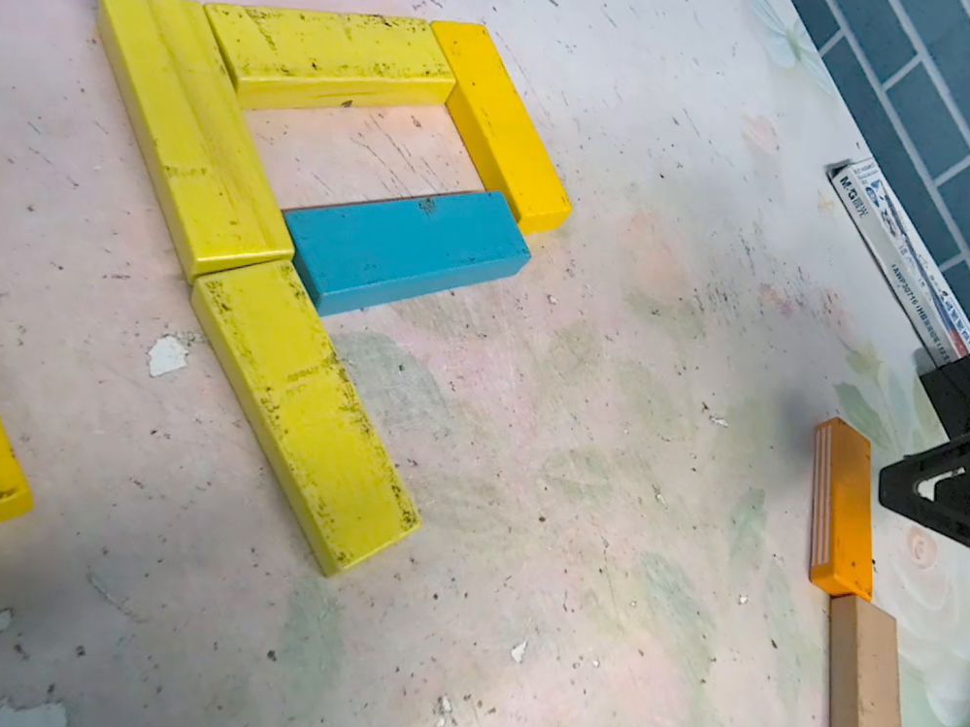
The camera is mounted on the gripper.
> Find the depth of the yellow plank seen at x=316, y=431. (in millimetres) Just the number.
190
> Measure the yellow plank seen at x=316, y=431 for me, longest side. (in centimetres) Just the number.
8.8
